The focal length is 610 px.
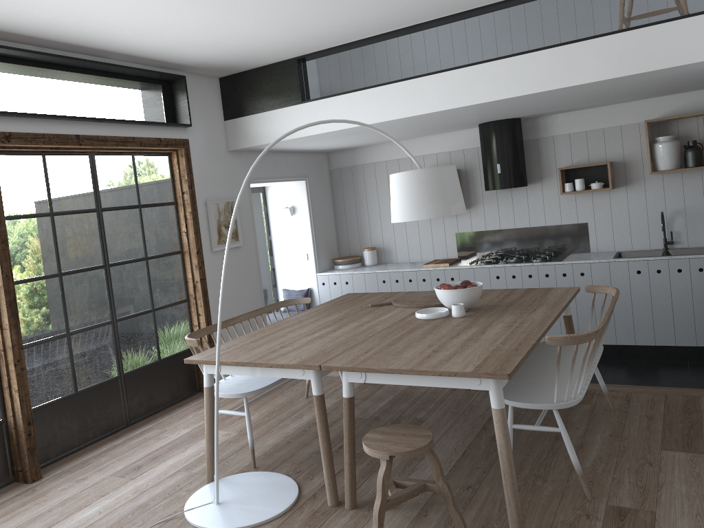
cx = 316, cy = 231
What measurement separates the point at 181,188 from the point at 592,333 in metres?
3.61

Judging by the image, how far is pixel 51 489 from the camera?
375 cm

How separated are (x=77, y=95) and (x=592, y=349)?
3859mm

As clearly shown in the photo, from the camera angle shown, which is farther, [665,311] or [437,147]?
[437,147]

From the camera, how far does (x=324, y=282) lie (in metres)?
6.95

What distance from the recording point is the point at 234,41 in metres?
4.60

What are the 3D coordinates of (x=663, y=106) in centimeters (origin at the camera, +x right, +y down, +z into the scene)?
(317, -114, 557)

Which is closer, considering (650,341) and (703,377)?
(703,377)

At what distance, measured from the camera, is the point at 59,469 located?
4.06 metres

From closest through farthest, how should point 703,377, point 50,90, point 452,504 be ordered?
point 452,504 → point 50,90 → point 703,377

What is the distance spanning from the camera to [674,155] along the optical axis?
211 inches

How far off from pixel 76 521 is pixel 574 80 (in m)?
4.13

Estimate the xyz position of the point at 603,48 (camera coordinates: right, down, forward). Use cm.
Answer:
(192, -123, 407)

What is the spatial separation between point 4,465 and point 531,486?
320 centimetres

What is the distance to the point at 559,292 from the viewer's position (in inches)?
165

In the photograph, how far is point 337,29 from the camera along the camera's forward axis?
460 centimetres

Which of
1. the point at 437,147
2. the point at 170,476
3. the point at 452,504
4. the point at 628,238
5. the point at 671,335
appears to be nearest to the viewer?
the point at 452,504

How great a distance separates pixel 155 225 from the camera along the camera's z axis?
16.8 feet

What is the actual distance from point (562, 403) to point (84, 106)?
3814 millimetres

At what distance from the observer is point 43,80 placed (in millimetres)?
4310

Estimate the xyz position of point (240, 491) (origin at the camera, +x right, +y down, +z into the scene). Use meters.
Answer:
(-0.42, 1.45, 3.39)

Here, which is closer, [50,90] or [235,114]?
[50,90]

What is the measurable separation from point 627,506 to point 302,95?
3.87 m
